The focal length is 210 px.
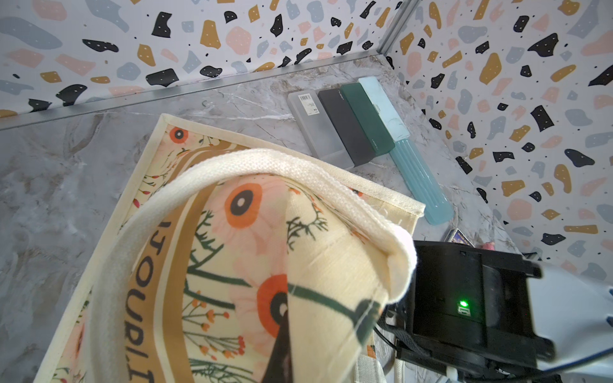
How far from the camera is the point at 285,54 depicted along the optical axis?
0.55 meters

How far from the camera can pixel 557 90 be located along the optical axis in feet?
1.57

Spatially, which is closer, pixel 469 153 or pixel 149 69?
pixel 149 69

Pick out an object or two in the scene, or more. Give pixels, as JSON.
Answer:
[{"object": "handle", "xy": [265, 163]}]

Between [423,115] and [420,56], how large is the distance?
16.8 cm

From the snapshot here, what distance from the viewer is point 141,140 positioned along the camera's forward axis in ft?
1.28

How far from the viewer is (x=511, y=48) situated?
0.51m

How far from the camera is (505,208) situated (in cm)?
63.7

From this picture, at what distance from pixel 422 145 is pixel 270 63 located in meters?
0.47

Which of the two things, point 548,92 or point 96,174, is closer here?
point 96,174

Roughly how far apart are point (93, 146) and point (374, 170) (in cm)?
55.8

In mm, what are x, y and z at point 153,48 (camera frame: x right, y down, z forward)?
(-272, -258, 391)

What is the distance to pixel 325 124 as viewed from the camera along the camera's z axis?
50.1 centimetres

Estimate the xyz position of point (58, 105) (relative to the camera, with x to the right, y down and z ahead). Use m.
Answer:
(-0.440, -0.160, 0.386)

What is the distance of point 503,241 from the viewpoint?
1.924 ft

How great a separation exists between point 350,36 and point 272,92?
309mm

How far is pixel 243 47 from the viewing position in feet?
1.57

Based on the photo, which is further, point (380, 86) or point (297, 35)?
point (380, 86)
